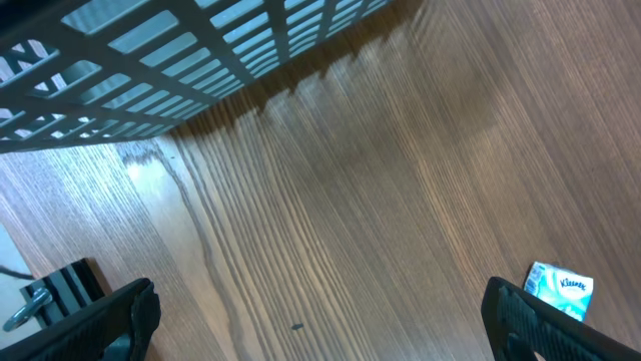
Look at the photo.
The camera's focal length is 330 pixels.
Q: I'd like the distance from the camera to the spot at pixel [514, 345]. (Unit: inches)
A: 3.2 inches.
Q: what's the real distance the spot at pixel [472, 251] to the spot at pixel [548, 169]
(Unit: inches)
A: 4.7 inches.
Q: What's the camera's distance to the spot at pixel [472, 251], in inches?
A: 13.8 inches.
Q: Say whether the spot at pixel [112, 47] sits closer to the lens than the spot at pixel [105, 339] does. Yes or no?
A: No.
Q: Compare the depth of the spot at pixel [548, 169] and the spot at pixel [127, 296]; which is closer to the camera?
A: The spot at pixel [127, 296].
Q: Distance, the spot at pixel [127, 296] to the spot at pixel [182, 137], in inches?
A: 11.1 inches.
Q: What's the camera depth reading for the spot at pixel [182, 137], in inches?
A: 13.3 inches.
Q: Say how far the spot at pixel [112, 47] is from the spot at pixel [105, 339]. (Unit: inches)
A: 4.1 inches.
